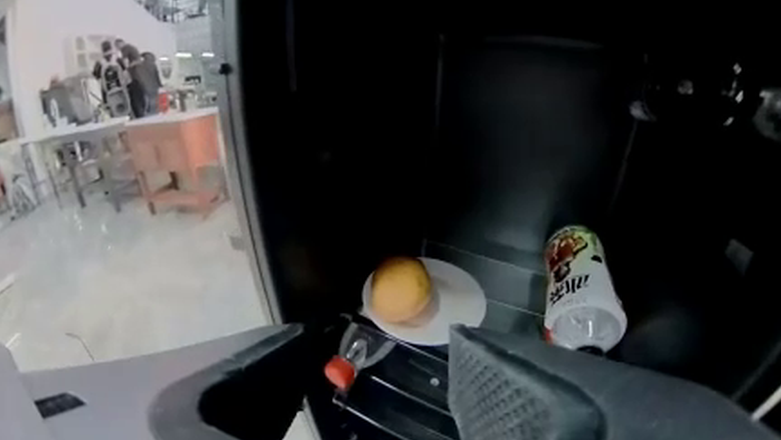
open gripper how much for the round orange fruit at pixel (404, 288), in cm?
~7 centimetres.
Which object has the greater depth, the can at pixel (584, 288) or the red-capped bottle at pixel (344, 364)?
The red-capped bottle.
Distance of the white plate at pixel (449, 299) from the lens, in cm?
~33 centimetres.
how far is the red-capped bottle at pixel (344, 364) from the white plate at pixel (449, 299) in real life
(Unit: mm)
~154 millimetres.
